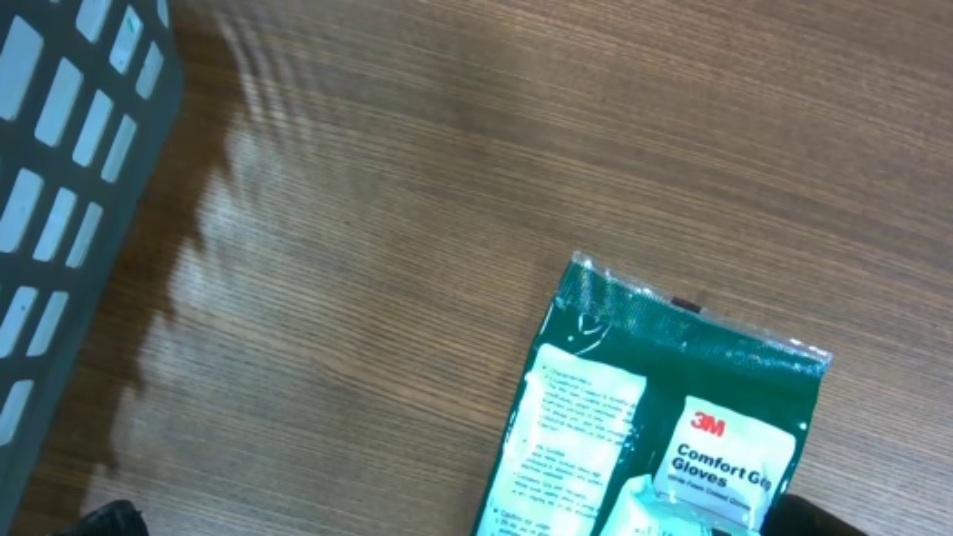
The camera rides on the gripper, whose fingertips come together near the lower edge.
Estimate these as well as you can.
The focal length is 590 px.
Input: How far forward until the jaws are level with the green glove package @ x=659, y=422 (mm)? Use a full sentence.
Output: To be level with the green glove package @ x=659, y=422, the gripper must still advance 154mm.
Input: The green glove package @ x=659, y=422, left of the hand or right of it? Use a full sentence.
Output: With respect to the fingers, the green glove package @ x=659, y=422 is located on the right.
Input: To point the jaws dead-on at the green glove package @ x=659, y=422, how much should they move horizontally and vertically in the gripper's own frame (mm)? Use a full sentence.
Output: To center the green glove package @ x=659, y=422 on the tool axis, the gripper moves 93mm right and 88mm down.
